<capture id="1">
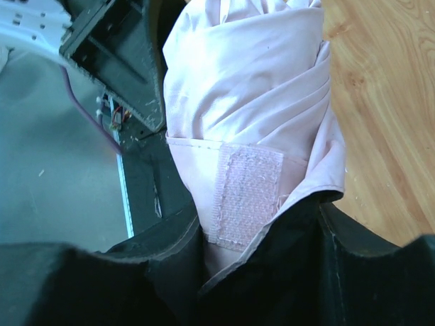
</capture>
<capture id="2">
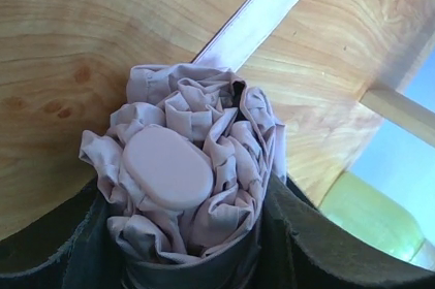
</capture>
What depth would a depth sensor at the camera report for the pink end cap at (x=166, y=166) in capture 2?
roughly 10.5 cm
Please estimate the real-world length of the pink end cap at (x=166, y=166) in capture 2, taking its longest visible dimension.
roughly 2.3 cm
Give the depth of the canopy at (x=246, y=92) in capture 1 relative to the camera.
roughly 9.0 cm
